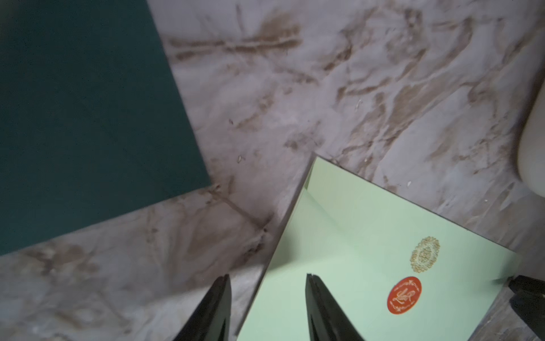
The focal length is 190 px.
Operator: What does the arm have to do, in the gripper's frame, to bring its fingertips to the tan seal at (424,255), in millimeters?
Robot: 112 mm to the right, then 22 mm down, then 37 mm forward
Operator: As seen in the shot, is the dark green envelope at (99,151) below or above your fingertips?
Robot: Above
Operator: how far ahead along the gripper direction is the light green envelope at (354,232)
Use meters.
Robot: 0.028 m
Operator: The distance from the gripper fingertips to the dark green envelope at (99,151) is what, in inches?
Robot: 3.6 in
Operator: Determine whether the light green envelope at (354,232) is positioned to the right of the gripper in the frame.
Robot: Yep
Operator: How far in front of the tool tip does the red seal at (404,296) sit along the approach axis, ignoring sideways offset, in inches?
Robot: 1.1 in
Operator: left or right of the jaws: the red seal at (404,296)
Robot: Right
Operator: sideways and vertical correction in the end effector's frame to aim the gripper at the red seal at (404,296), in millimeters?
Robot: 101 mm to the right, then 52 mm down
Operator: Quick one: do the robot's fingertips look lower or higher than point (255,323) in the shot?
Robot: Higher
